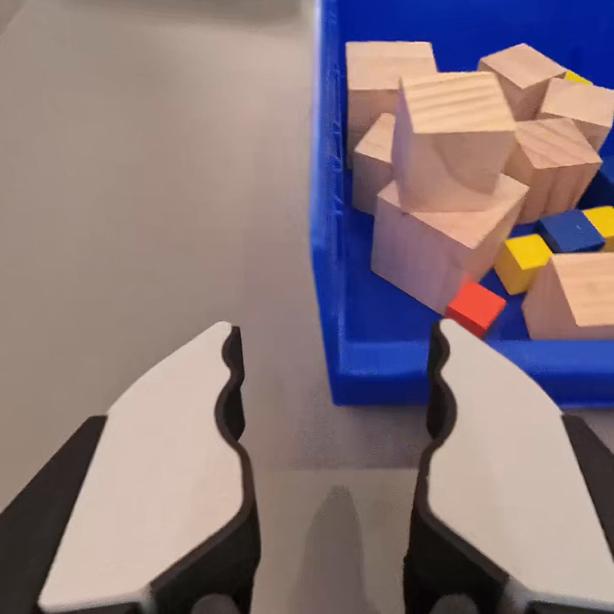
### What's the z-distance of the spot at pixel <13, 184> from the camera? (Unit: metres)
The camera is 0.310 metres from the spot at pixel <13, 184>.

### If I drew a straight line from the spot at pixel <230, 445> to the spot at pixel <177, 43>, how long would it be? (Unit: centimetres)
~40.7 centimetres

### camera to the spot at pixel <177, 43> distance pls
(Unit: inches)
It's roughly 16.0 inches from the lens.

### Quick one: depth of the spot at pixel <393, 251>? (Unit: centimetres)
The depth is 22.8 centimetres.

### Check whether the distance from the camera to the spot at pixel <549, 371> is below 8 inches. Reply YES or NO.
YES

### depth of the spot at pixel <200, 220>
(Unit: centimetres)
The camera is 28.4 centimetres from the spot at pixel <200, 220>.

